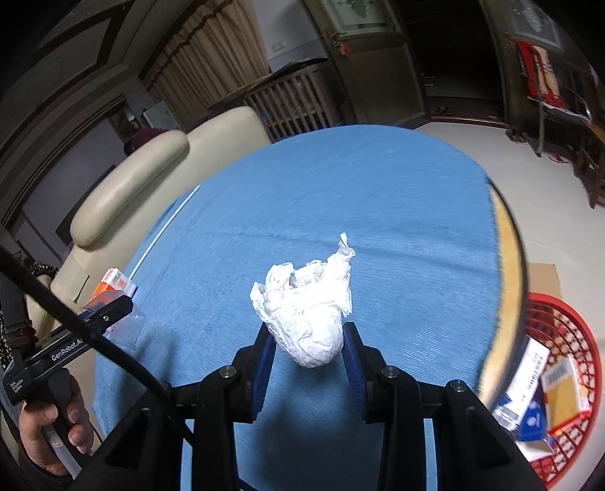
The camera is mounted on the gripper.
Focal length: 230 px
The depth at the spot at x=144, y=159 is 54.3 cm.
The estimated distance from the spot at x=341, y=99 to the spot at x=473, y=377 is 225.5 cm.
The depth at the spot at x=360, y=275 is 22.4 cm.
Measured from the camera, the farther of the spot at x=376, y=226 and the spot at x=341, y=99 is the spot at x=341, y=99.
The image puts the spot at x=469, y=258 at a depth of 18.3 cm.
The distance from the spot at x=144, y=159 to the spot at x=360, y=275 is 73.2 cm.
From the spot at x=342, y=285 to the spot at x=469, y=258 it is 15.1 cm.
